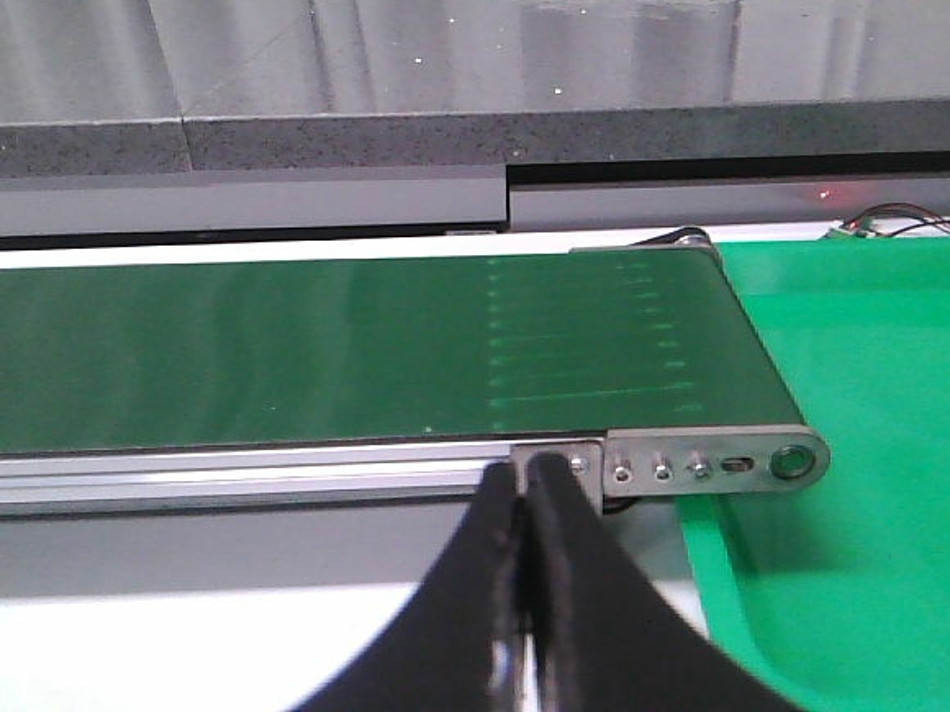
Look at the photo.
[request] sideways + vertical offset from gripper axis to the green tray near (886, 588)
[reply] Right 0.135 meters / down 0.140 meters
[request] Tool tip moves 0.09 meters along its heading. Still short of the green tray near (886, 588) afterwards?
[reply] Yes
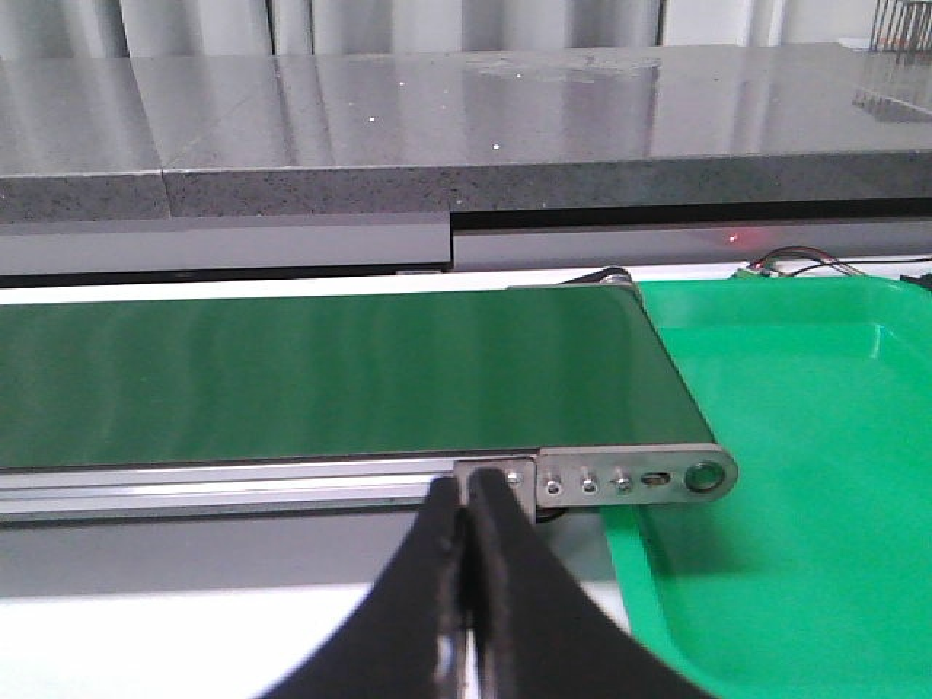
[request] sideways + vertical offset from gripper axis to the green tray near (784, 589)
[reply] Right 0.133 meters / down 0.140 meters
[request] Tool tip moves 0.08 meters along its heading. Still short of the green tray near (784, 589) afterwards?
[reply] Yes
